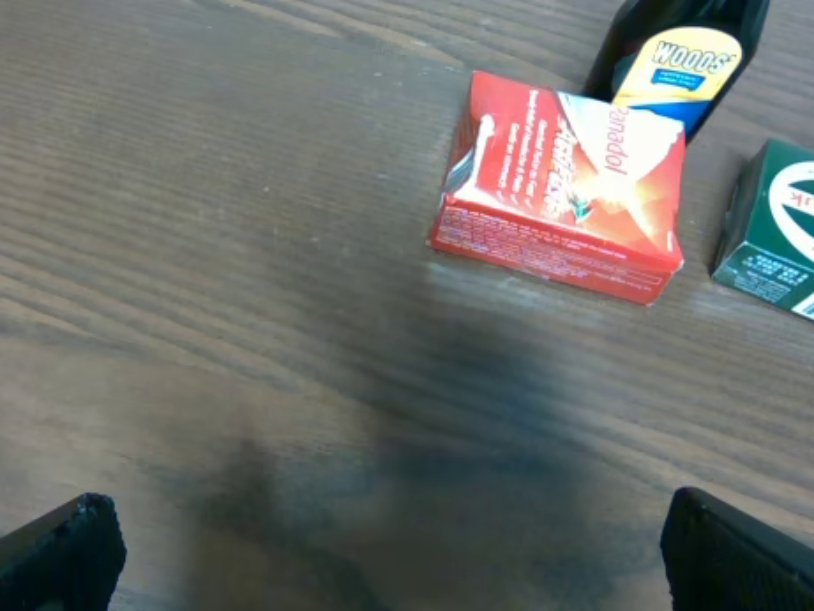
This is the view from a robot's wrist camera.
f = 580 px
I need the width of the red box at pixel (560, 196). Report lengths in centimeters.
About 8.2cm, judging by the image.
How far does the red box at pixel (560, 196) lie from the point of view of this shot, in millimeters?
199mm from the camera.
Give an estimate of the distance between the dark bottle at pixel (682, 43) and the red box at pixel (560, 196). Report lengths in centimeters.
They're about 7.1cm apart.
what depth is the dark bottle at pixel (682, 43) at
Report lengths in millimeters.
Estimated at 201mm.
